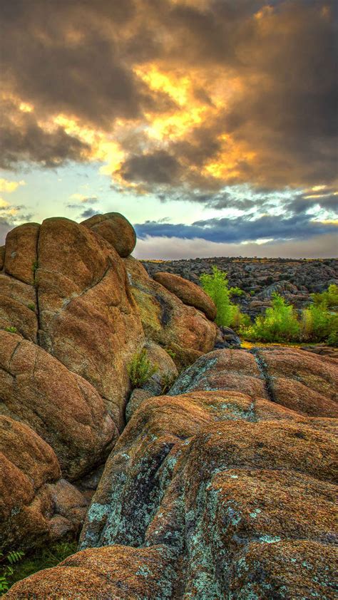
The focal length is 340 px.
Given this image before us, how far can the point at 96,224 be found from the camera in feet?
73.3

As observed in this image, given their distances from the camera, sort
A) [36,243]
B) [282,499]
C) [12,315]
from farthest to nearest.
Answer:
[36,243]
[12,315]
[282,499]

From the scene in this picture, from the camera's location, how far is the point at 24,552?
296 inches

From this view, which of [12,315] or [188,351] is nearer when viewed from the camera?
[12,315]

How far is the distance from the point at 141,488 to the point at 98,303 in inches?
419

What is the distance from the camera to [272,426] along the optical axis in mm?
5348

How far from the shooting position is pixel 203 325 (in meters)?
22.9

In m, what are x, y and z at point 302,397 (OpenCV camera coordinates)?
(4.51, 3.31, 11.52)

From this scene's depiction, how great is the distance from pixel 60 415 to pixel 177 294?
50.1 ft

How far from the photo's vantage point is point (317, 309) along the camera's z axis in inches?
1405

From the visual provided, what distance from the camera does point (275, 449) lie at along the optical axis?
14.9 ft

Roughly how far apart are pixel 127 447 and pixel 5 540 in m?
3.07

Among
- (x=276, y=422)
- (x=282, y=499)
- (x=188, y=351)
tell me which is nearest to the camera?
(x=282, y=499)

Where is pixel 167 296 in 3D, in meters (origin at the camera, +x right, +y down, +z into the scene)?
(-0.12, -0.26, 22.84)

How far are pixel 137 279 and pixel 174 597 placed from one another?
1992 cm

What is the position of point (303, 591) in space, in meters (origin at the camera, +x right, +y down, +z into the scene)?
(1.01, 2.18, 2.56)

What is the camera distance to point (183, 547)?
4.01 meters

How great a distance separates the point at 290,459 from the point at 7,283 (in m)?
13.2

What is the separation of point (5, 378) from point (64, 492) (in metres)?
3.74

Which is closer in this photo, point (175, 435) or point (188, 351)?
point (175, 435)

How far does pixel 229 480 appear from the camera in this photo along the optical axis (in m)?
3.87

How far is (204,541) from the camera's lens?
3631mm

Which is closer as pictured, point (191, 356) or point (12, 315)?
point (12, 315)
